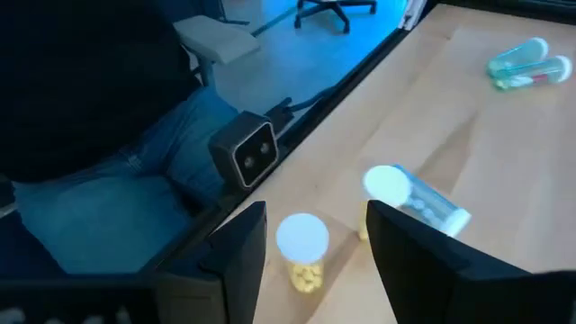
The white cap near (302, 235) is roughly 27 mm across.
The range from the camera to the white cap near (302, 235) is 151 mm.
